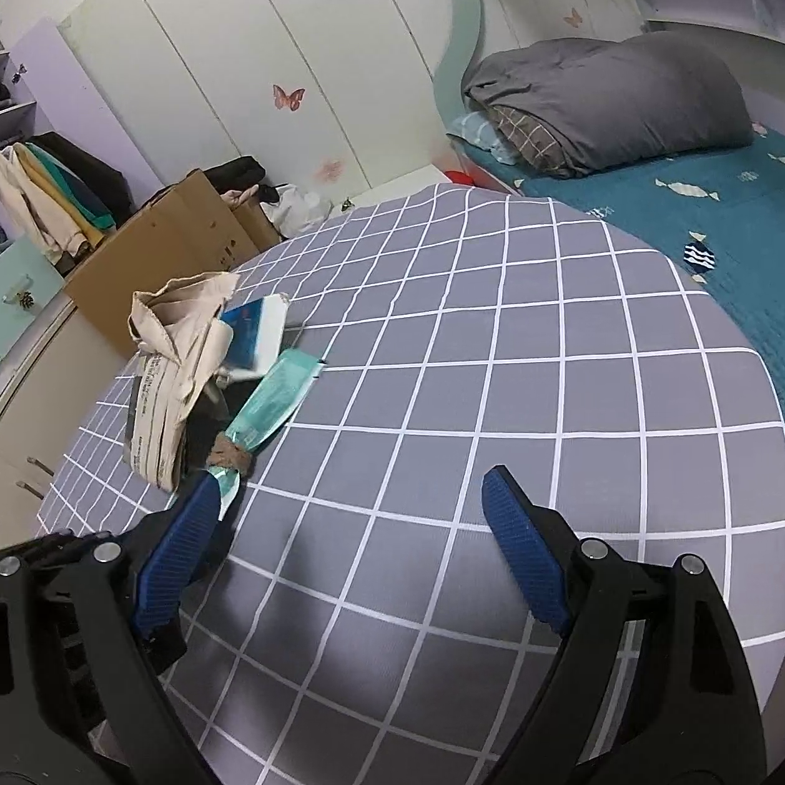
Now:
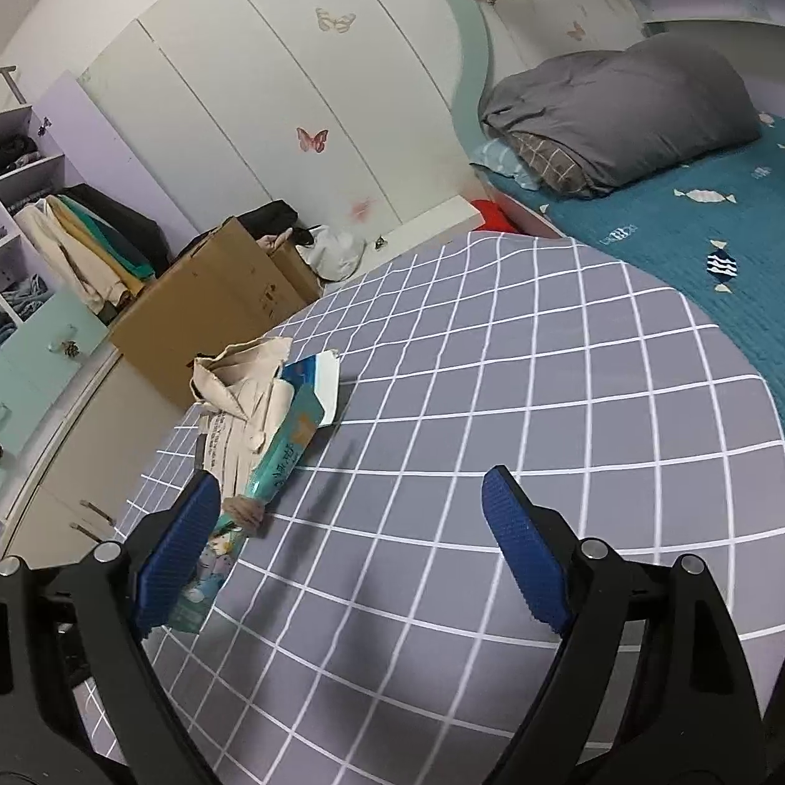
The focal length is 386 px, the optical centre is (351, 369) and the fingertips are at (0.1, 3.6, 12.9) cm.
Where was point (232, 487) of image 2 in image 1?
[159, 439]
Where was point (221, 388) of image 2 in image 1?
[158, 326]
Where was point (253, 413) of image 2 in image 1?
[187, 356]
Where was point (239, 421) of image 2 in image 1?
[172, 365]
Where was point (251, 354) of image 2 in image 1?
[194, 290]
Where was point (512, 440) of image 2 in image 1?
[471, 397]
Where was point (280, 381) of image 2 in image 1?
[219, 322]
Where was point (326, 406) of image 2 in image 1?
[267, 353]
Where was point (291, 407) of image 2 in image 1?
[229, 352]
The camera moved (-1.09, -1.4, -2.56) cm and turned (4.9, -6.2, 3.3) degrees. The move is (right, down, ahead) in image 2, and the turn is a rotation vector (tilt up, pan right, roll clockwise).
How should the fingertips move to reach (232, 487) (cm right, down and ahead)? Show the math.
Match in image 1: (159, 439)
Lens distortion: too large to triangulate
Estimated depth ≈ 24.2 cm
Right of the camera ≈ -7.9 cm
Down from the camera ≈ 7.9 cm
From the fingertips = (right, down, depth) - fingertips = (-7.9, 7.9, 24.2) - (0.1, 3.6, 12.9) = (-8.0, 4.3, 11.3) cm
Between the fingers? no
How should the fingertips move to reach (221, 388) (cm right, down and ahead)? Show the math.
Match in image 1: (158, 326)
Lens distortion: too large to triangulate
Estimated depth ≈ 26.6 cm
Right of the camera ≈ -9.3 cm
Down from the camera ≈ 1.3 cm
From the fingertips = (right, down, depth) - fingertips = (-9.3, 1.3, 26.6) - (0.1, 3.6, 12.9) = (-9.4, -2.3, 13.7) cm
Between the fingers? no
